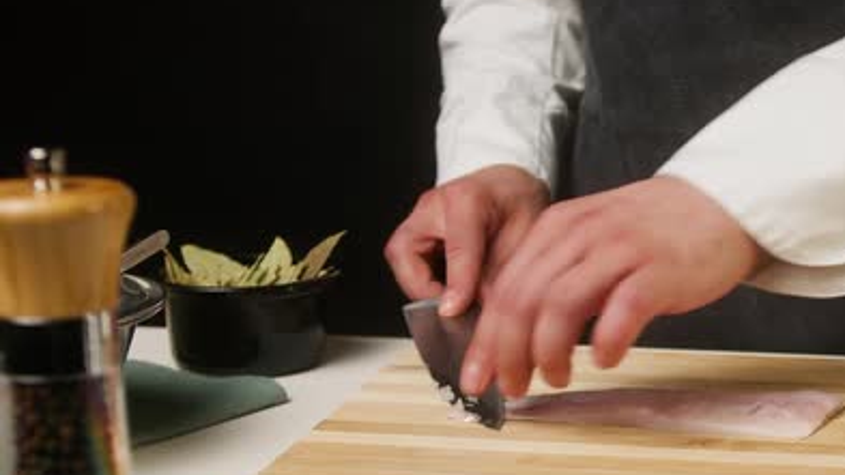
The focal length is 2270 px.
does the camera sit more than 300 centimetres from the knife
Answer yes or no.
No

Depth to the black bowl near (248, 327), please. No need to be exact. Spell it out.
One hundred twenty-three centimetres

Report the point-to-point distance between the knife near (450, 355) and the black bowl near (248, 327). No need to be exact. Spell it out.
Fifteen centimetres

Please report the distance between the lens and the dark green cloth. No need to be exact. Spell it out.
One hundred fifteen centimetres

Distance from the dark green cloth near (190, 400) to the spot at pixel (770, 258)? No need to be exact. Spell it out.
Thirty centimetres

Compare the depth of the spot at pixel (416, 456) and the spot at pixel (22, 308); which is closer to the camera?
The spot at pixel (22, 308)

